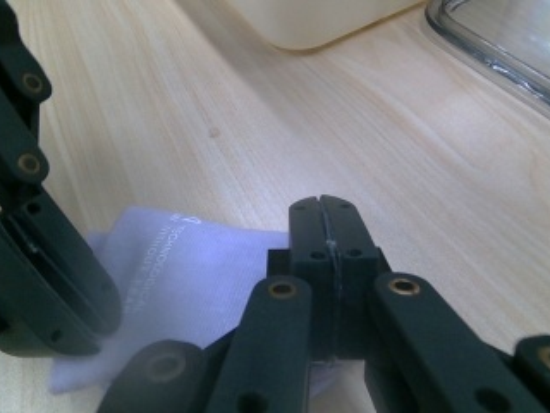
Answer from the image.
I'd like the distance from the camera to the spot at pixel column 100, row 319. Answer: It's about 3.9 inches away.
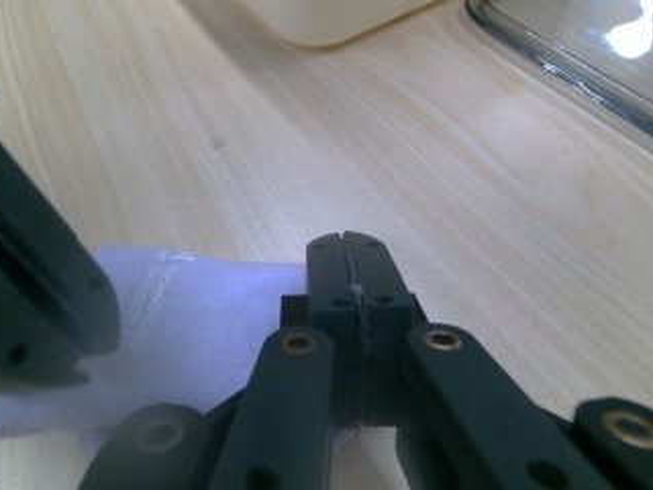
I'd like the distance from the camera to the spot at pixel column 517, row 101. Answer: It's about 6.8 inches away.
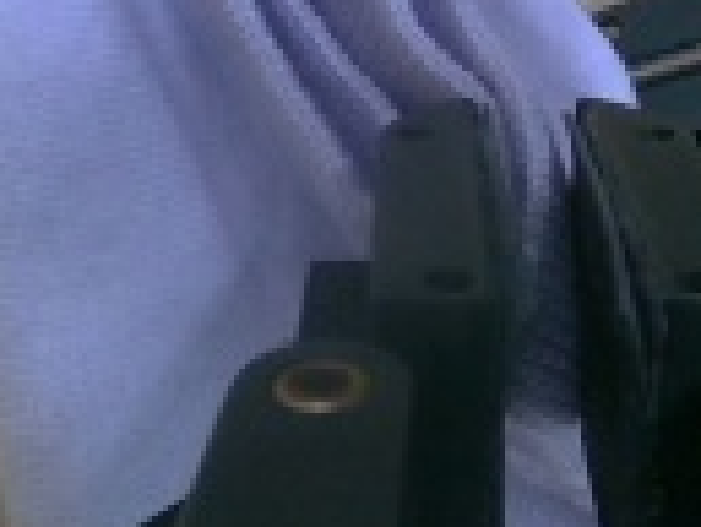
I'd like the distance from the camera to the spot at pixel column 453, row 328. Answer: It's about 3.0 inches away.
